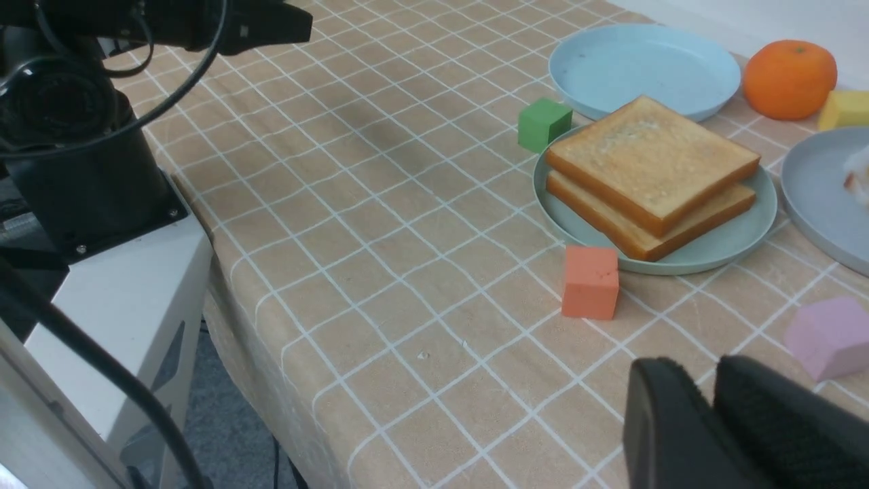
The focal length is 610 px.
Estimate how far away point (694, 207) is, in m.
0.45
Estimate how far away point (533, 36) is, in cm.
72.4
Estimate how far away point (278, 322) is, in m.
0.44
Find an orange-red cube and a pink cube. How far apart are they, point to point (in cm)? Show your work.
Orange-red cube: pixel (590, 282), depth ≈ 40.4 cm
Pink cube: pixel (828, 336), depth ≈ 36.5 cm
Offset across the image ≈ 13.4 cm
Depth offset = 40.4 - 36.5 = 3.9 cm
Total distance = sqrt(offset across the image^2 + depth offset^2) = sqrt(13.4^2 + 3.9^2) = 14.0 cm
